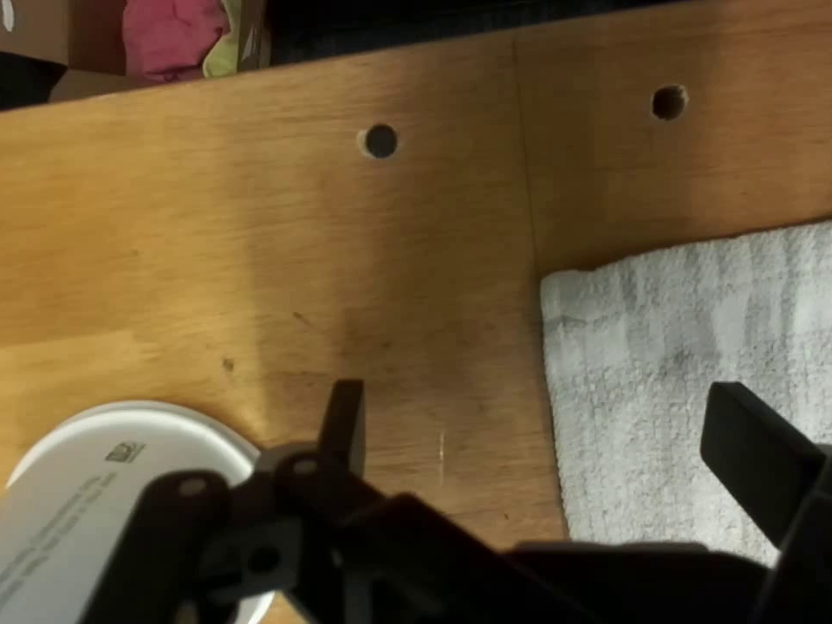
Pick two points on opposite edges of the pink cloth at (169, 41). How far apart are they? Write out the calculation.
Physical span: about 14.6 cm
Edge pixels: (124, 41), (217, 41)
Span in pixels = 217 - 124 = 93 px
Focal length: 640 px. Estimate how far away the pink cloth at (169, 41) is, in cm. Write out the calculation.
Depth = focal length * physical span / span in pixels = 640 * 14.6 / 93 = 100.5 cm
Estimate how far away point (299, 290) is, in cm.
19.6
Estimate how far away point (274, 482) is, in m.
0.112
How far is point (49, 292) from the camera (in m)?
0.200
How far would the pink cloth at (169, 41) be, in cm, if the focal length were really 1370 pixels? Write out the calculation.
Depth = focal length * physical span / span in pixels = 1370 * 14.6 / 93 = 215.1 cm
